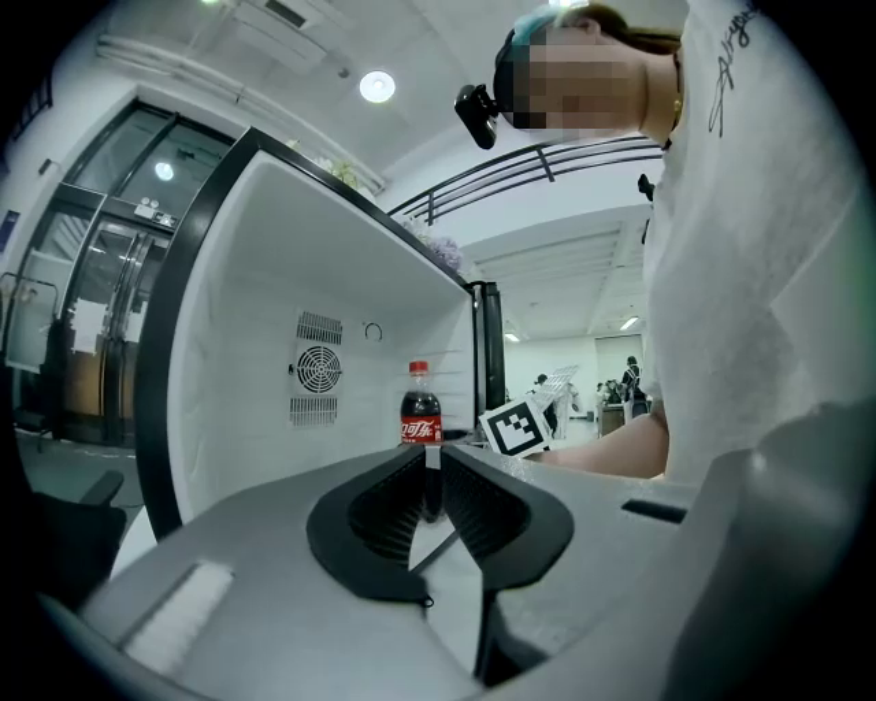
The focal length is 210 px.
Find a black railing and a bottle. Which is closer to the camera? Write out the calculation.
Black railing: pixel (507, 171), depth: about 194.3 cm
Bottle: pixel (420, 410), depth: about 28.6 cm
Depths: 28.6 < 194.3
Closer to the camera: bottle
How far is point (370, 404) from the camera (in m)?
0.431
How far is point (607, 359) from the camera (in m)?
4.356
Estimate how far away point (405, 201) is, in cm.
265.2
